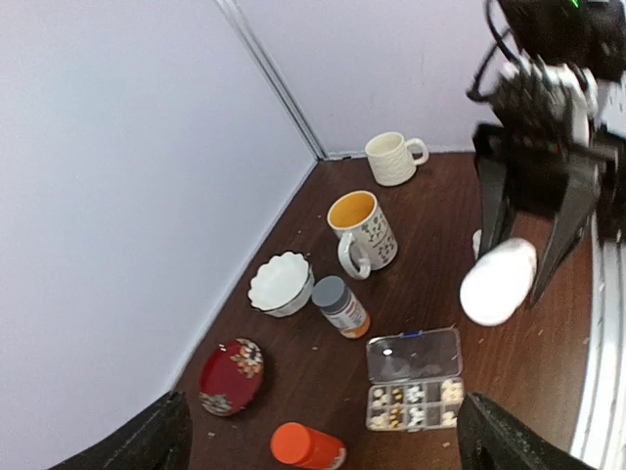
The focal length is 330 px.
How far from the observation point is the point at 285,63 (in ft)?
2.586

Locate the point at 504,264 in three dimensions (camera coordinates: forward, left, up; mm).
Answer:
(149, -92, -10)

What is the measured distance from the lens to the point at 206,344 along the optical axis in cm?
66.7

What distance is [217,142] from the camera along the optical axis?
0.727 meters

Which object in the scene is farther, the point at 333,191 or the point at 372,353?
the point at 333,191

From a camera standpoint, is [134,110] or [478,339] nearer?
[478,339]

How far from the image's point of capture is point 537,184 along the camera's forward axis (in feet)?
0.581

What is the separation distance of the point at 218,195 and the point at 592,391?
0.792 metres

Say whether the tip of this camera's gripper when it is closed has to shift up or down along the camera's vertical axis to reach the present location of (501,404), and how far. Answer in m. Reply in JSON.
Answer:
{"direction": "down", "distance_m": 0.148}

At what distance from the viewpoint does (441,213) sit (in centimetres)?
59.9

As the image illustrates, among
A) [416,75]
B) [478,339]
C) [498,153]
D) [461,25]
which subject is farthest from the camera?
[416,75]

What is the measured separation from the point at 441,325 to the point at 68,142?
716mm

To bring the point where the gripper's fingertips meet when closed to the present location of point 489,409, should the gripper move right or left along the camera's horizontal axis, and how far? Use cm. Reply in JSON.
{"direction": "right", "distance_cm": 4.6}

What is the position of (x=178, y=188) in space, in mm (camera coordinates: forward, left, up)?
(660, 310, 122)

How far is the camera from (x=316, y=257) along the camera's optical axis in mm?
689

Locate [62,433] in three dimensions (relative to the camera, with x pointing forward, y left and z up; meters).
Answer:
(0.444, 0.523, -0.379)

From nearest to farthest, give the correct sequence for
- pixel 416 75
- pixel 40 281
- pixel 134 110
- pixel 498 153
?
pixel 498 153, pixel 40 281, pixel 134 110, pixel 416 75

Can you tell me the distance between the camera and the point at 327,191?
83.2cm

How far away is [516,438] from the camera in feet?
0.202

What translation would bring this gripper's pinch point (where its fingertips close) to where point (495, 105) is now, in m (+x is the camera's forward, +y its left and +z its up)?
(0.025, -0.072, 0.112)

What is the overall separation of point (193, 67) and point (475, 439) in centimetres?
81.7

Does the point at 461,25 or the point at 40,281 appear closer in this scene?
the point at 40,281

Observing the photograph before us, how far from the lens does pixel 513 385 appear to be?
347 millimetres

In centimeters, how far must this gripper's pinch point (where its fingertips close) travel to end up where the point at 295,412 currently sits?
43.1

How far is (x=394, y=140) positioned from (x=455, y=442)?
606 mm

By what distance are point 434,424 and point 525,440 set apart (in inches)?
14.39

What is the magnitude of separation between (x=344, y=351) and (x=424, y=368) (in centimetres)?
14.2
